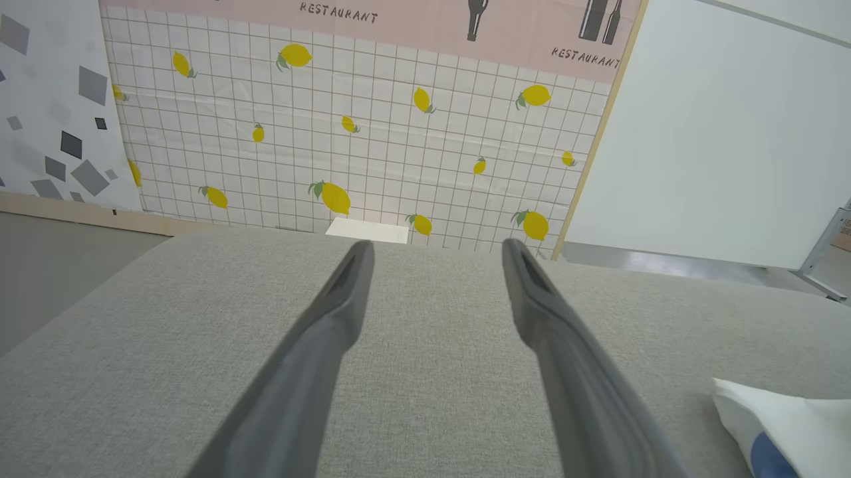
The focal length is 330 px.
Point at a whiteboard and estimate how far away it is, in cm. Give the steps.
Pixel: (719, 183)
Opposite edges: (695, 256), (768, 22)
Apparent size = √((768 - 695)² + (256 - 22)²) = 245 px
Real size ≈ 75.3 cm
Depth = focal length × real size / apparent size = 330 × 75.3 / 245 = 101.4 cm
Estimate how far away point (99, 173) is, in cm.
85.8
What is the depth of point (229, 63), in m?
0.747
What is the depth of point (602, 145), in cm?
99.1
